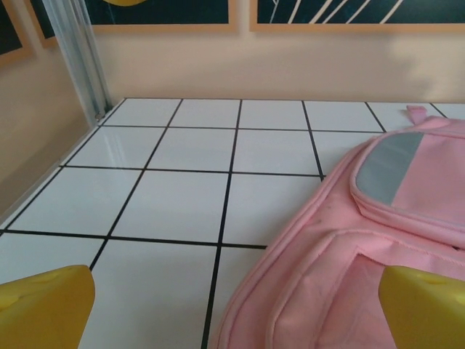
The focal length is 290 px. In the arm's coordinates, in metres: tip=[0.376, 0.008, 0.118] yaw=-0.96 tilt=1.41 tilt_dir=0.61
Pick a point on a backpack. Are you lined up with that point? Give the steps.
Backpack: at (328, 254)
Where the gripper would land if it went straight down: below the picture
Error right in the picture ≈ 0.052 m
Error up in the picture ≈ 0.050 m
Picture right, in the arm's axes = (cos(yaw), sin(yaw)) = (cos(-0.96), sin(-0.96)) = (0.574, -0.819)
Picture up, in the arm's axes = (-sin(yaw), cos(yaw)) = (0.819, 0.574)
Move = error right * picture right + error up * picture up = 0.052 * (0.574, -0.819) + 0.050 * (0.819, 0.574) = (0.071, -0.014) m
Target = tip + move = (0.376, 0.008) + (0.071, -0.014) = (0.447, -0.006) m
Distance to move = sqrt(0.071^2 + (-0.014)^2) = 0.072 m
Lined up (within 0.02 m)? 0.072 >= 0.02, so no
